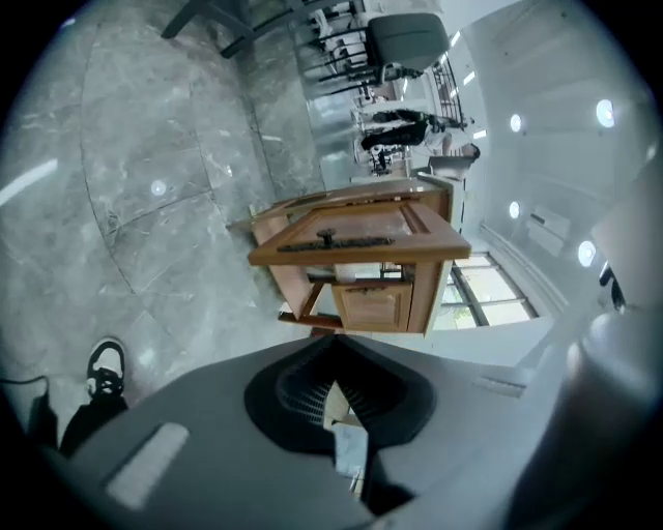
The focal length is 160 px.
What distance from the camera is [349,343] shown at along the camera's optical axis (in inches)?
3.63

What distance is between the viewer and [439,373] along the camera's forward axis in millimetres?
51

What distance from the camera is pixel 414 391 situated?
0.152 ft

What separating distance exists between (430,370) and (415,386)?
0.011 metres

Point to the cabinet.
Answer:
(357,241)

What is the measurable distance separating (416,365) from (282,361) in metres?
0.062

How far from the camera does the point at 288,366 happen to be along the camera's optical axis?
0.062m

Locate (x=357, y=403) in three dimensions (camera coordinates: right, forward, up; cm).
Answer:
(1.5, 7.4, -8.4)

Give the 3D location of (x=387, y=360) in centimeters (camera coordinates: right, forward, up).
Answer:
(2.6, 6.5, -4.7)

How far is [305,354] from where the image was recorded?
0.076m

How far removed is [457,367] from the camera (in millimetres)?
50

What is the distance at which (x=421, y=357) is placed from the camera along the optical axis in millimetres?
63

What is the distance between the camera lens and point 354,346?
8.7 centimetres
